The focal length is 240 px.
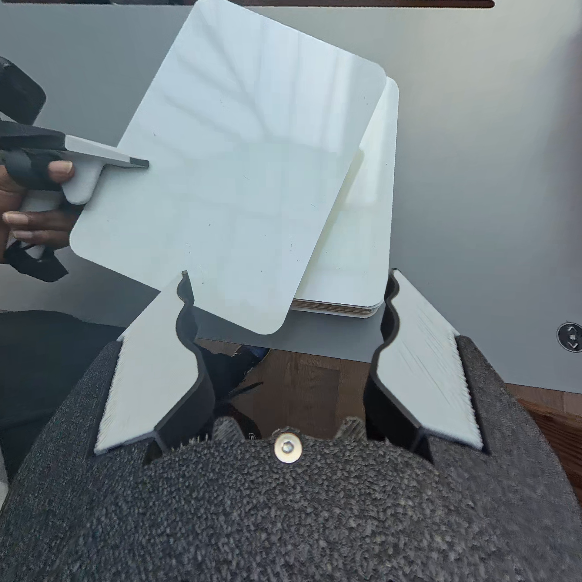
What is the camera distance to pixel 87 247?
0.781 ft

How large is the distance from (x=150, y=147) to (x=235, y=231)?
0.124 m

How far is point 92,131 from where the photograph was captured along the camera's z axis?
402mm

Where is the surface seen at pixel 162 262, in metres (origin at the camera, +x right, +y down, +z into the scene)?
(-0.125, -0.027, 0.237)

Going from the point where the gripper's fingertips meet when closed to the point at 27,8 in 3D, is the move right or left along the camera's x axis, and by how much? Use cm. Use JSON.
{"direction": "left", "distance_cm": 50.8}

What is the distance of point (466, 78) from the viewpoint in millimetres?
372

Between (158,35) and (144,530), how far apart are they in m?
0.667

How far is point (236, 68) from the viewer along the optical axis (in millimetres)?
260

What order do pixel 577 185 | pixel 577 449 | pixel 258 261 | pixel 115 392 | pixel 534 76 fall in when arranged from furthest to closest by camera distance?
1. pixel 577 449
2. pixel 534 76
3. pixel 577 185
4. pixel 258 261
5. pixel 115 392

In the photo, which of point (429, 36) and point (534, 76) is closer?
point (534, 76)

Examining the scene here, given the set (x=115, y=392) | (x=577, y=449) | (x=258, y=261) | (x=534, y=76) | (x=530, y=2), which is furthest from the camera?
(x=577, y=449)

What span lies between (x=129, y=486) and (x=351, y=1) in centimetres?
66.6

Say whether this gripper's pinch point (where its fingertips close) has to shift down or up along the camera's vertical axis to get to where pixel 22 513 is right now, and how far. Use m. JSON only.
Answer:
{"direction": "down", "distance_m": 0.056}

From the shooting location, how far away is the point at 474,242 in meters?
0.321

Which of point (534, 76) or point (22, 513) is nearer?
point (22, 513)

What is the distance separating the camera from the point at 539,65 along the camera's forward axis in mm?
367

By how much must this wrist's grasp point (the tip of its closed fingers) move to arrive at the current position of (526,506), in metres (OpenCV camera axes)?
(0.045, 0.056, -0.106)

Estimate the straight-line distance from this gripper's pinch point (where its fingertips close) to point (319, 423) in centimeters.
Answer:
96.8

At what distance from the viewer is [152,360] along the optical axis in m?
0.076

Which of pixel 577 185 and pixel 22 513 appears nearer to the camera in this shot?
pixel 22 513

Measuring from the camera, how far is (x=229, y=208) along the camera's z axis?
24.5 centimetres

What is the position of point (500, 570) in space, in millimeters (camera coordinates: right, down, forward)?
(32, 43, 38)

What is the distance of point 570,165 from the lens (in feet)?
1.090

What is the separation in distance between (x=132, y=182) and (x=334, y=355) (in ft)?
0.960

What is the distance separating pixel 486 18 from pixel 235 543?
2.210 ft

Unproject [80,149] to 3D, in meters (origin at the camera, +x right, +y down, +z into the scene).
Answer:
(-0.193, -0.130, 0.224)
